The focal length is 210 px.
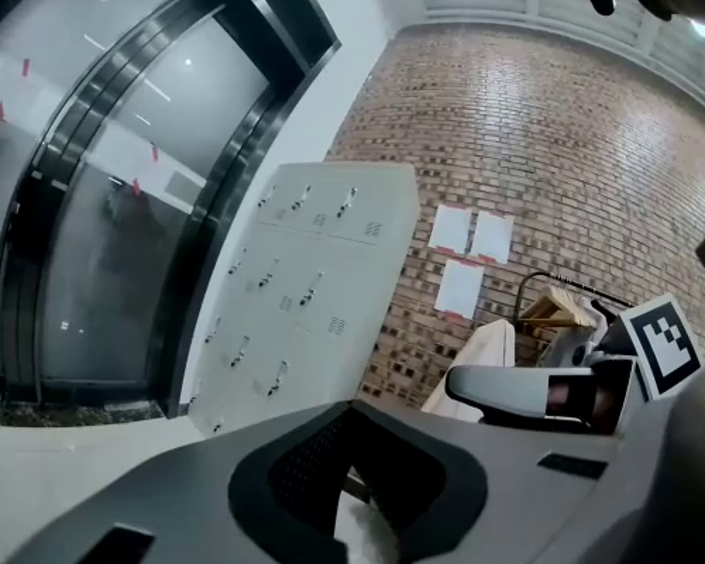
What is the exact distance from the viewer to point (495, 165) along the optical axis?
1.203 m

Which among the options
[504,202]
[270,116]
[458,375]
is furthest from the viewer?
[270,116]

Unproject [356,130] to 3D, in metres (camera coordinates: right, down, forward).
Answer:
(0.033, -1.407, 1.747)

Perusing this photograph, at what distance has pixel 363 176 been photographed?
1024mm

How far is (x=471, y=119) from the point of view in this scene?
1357 millimetres

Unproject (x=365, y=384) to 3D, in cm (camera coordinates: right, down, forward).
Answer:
(8.0, 60.7, 117.7)

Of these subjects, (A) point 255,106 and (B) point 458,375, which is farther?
(A) point 255,106

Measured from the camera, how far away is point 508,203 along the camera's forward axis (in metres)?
1.118

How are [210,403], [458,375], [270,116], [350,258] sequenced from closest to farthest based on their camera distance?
[458,375] → [350,258] → [210,403] → [270,116]

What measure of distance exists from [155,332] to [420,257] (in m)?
1.704

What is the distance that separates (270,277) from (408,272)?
78.4 centimetres

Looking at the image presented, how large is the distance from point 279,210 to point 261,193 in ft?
0.863

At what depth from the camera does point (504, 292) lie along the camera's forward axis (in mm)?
1020

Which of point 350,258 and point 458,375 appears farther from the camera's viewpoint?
point 350,258

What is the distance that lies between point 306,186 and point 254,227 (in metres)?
0.406

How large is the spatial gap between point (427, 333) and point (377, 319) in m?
0.303

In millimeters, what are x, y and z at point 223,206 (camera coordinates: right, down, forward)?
(-771, -459, 1132)

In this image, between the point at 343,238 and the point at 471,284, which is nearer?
the point at 343,238

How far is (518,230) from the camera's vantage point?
1063 millimetres

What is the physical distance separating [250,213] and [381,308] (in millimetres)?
1007

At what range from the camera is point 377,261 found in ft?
2.888

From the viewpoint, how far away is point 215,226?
1116 mm

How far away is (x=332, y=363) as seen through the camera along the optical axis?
839mm
